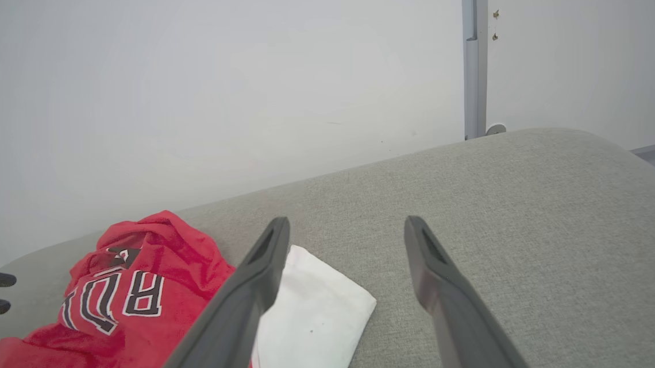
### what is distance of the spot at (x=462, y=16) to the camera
Approximately 50.4 cm.

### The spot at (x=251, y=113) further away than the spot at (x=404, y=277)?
Yes.

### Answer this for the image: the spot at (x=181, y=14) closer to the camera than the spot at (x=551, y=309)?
No.

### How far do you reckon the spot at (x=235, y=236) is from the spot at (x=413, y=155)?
Approximately 26.6 cm.

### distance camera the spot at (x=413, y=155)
Approximately 41.0 cm.

